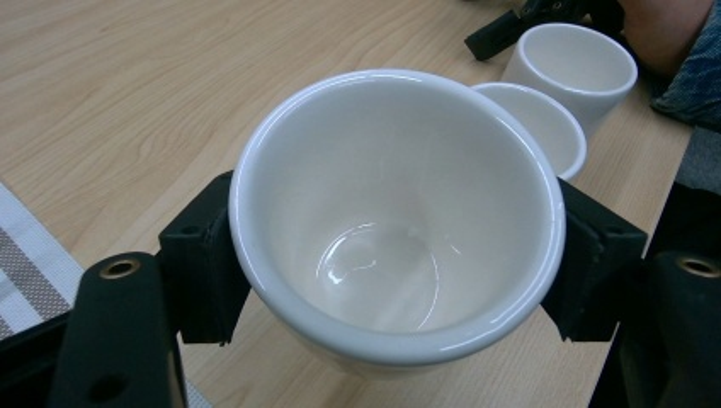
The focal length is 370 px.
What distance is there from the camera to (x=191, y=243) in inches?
2.82

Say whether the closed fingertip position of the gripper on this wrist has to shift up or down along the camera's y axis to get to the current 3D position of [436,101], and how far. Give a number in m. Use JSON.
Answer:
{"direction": "up", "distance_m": 0.022}

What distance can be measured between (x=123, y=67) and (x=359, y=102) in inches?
10.60

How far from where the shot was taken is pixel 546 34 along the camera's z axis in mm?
207

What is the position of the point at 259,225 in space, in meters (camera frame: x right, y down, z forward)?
(-0.022, 0.005, 0.082)

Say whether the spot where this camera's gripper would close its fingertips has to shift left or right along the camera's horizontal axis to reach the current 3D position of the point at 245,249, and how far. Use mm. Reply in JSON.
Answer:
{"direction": "left", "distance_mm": 28}

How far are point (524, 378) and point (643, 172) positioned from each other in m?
0.170

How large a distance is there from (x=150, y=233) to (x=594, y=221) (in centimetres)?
20.9

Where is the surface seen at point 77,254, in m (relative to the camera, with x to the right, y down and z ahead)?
(-0.151, 0.027, 0.195)

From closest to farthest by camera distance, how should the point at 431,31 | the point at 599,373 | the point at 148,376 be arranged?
the point at 148,376 → the point at 599,373 → the point at 431,31

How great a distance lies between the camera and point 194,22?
1.031 ft

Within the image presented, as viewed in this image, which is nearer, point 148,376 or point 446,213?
point 148,376

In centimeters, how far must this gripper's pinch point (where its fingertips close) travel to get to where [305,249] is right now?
2.8

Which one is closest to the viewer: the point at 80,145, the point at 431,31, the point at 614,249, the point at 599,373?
the point at 614,249

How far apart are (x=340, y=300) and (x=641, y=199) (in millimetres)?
224

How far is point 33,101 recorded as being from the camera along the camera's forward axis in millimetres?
256

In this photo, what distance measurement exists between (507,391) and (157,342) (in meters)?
0.163

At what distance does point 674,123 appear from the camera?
0.274 meters

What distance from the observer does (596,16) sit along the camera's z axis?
0.285 m

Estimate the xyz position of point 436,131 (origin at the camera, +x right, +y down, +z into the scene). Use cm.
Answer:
(2.0, -2.0, 10.0)

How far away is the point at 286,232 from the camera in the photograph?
9.9 cm

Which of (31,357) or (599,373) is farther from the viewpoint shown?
(599,373)

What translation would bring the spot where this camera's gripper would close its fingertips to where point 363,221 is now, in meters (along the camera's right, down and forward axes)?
(-0.004, 0.010, 0.015)

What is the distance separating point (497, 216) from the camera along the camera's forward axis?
0.309 ft

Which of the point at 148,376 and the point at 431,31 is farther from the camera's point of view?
the point at 431,31

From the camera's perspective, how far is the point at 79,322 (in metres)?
0.059

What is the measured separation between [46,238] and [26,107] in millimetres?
117
